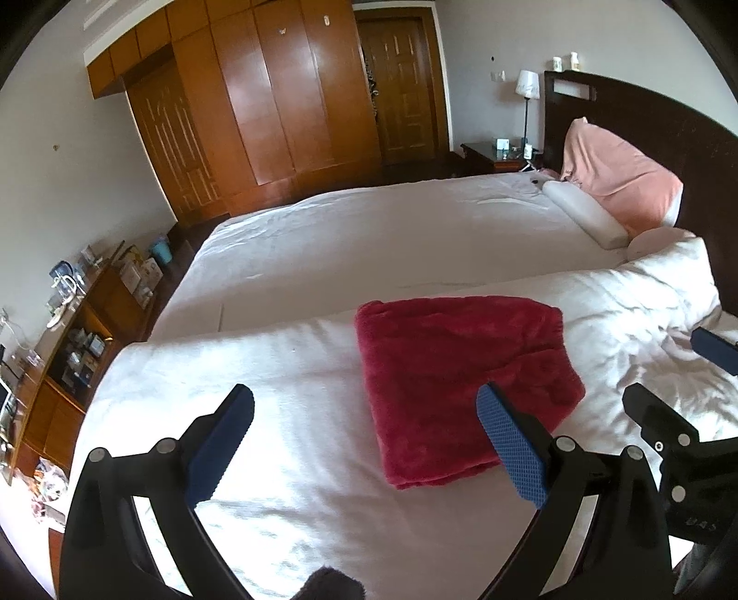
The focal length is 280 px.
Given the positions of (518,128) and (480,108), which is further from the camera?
(480,108)

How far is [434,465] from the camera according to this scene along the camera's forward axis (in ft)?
0.891

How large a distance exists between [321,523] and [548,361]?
1.254 ft

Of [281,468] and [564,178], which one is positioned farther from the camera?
[564,178]

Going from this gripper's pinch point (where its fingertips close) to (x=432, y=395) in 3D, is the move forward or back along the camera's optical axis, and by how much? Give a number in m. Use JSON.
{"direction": "forward", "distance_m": 0.200}

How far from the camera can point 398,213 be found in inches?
40.53

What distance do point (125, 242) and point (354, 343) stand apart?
3186 millimetres

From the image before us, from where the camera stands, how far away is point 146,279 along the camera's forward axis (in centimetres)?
226.0

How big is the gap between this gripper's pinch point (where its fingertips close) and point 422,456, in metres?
0.212

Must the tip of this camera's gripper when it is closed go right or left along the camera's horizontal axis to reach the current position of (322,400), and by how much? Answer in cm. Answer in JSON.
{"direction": "left", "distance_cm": 6.8}

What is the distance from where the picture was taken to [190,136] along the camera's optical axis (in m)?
2.146

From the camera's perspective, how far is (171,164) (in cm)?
231.5

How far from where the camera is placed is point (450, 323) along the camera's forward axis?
0.373 m

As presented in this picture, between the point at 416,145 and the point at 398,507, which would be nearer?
the point at 398,507

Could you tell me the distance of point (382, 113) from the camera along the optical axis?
2.318m

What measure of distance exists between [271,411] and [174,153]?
3.206m

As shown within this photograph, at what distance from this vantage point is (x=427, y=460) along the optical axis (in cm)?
27.7

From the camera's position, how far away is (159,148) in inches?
84.47

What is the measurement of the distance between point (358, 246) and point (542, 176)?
97.5 centimetres

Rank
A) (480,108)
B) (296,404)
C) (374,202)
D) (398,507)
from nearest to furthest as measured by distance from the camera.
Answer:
1. (398,507)
2. (296,404)
3. (374,202)
4. (480,108)

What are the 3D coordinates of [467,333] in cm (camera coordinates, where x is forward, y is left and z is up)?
(36.6, -13.7, -3.8)

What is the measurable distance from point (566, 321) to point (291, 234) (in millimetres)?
973

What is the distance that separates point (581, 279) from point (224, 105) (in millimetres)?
2568

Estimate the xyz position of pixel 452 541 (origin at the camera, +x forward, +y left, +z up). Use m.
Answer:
(0.262, -0.113, -0.307)

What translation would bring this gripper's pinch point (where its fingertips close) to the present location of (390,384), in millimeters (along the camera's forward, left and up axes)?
(214, -31, -63)

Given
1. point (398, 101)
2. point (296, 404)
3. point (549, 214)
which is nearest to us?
point (296, 404)

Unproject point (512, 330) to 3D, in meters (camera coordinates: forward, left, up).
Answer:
(0.353, -0.202, -0.034)
